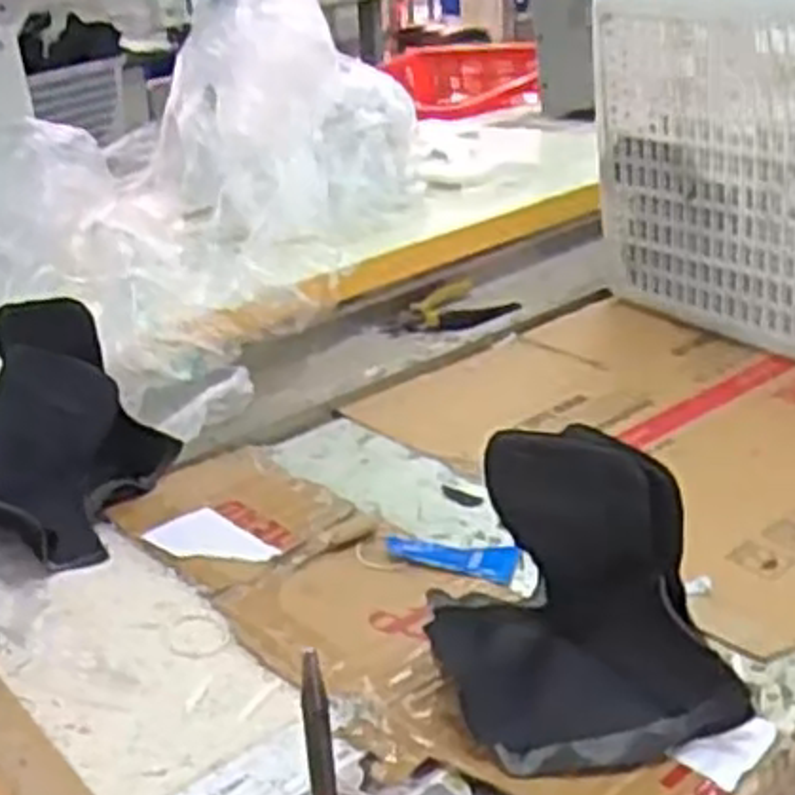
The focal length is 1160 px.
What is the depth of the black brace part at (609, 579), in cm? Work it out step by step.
Endpoints: (507, 430), (625, 771)
Physical size ≈ 21.1 cm
Apparent size = √((625 − 507)² + (771 − 430)²) = 361 px
Distance from the camera = focal length × physical size / apparent size = 1160 × 21.1 / 361 = 67.8 cm
